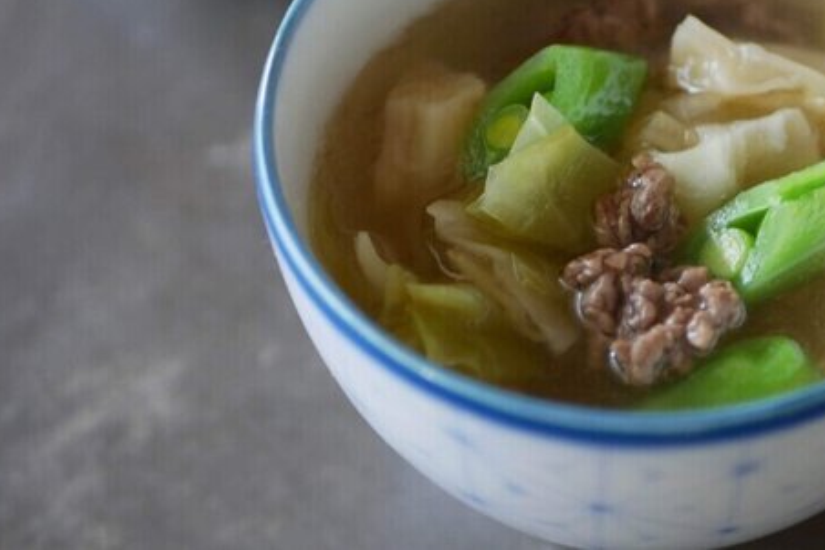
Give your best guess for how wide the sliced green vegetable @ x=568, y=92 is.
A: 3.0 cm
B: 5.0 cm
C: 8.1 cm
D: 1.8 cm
D: 1.8 cm
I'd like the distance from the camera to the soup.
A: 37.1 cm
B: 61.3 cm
A: 37.1 cm
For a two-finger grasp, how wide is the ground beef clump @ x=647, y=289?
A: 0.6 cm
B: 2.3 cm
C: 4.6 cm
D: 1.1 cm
B: 2.3 cm
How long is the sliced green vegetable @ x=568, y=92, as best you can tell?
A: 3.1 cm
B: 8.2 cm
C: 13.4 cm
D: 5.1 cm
A: 3.1 cm
